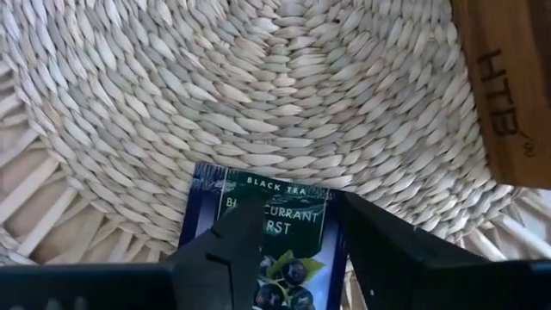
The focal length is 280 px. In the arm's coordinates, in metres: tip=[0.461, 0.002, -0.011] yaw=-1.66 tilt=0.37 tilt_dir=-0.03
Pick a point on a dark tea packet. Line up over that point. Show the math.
Dark tea packet: at (288, 219)
Going straight down, the gripper lands at: (309, 203)
Offset right in the picture ≈ -0.008 m
Offset up in the picture ≈ -0.003 m
Picture right, in the arm's axes = (cos(yaw), sin(yaw)) = (cos(-1.66), sin(-1.66)) = (-0.089, -0.996)
Picture up, in the arm's axes = (-sin(yaw), cos(yaw)) = (0.996, -0.089)
Move = offset right × picture right + offset up × picture up = -0.008 × (-0.089, -0.996) + (-0.003) × (0.996, -0.089) = (-0.002, 0.008) m
New position = tip + move = (0.461, 0.002) + (-0.002, 0.008) = (0.459, 0.010) m
Length of the move = √((-0.002)² + 0.008²) = 0.008 m
Lined up before the move (within 0.02 m)? 0.008 < 0.02, so yes
